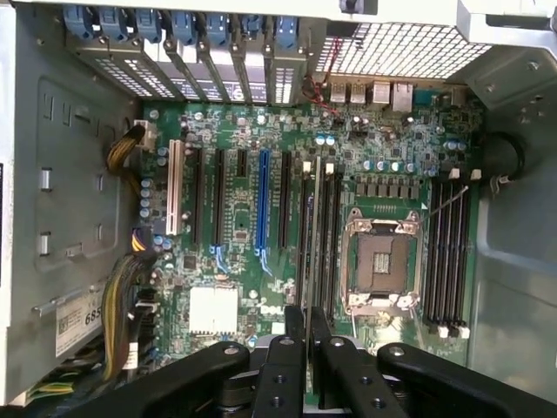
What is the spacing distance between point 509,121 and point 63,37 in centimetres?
33.9

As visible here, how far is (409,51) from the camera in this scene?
23.0 centimetres

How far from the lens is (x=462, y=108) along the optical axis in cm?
32.3

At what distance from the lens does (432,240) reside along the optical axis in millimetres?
323

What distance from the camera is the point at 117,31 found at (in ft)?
0.650

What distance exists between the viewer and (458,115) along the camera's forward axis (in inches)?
12.75

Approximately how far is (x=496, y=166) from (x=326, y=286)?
188 mm

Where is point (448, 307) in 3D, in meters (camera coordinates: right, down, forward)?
(0.164, 0.091, 0.326)

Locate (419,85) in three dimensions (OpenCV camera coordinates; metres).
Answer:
(0.123, -0.111, 0.297)

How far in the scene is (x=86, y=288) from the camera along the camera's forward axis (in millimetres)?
251

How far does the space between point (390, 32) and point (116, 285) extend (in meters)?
0.245

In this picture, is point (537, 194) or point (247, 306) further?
point (247, 306)

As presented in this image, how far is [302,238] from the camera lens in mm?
323

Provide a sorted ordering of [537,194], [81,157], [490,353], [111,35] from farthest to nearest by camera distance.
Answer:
[490,353] > [537,194] > [81,157] > [111,35]

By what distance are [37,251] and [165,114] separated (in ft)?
0.562

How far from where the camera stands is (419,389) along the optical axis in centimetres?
9.4

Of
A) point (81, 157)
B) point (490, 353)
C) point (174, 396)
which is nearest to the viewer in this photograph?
point (174, 396)

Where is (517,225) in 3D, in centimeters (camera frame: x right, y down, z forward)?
(19.7, 1.0, 27.8)

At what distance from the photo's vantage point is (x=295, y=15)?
0.171 m

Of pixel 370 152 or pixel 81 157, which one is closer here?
pixel 81 157

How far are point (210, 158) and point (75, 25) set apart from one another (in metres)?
0.148

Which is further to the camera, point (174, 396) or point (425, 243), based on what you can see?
point (425, 243)

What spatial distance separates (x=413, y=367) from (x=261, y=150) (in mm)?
248
